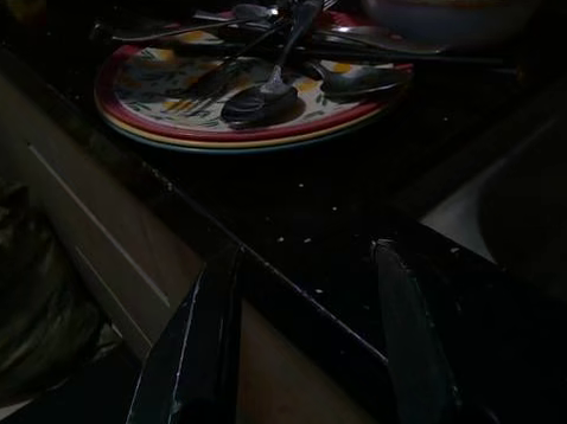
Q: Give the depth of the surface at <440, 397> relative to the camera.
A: The camera is 0.07 metres from the surface at <440, 397>.
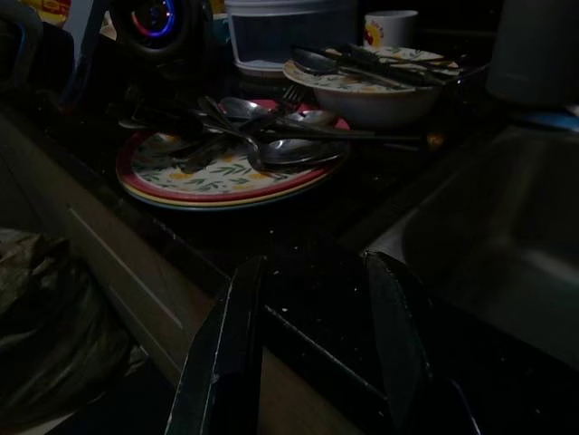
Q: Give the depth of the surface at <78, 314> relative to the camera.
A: The camera is 1.03 metres from the surface at <78, 314>.
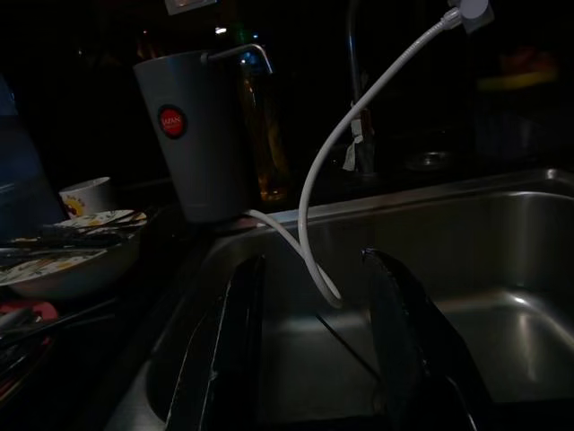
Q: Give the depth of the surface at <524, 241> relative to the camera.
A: The camera is 0.50 metres from the surface at <524, 241>.
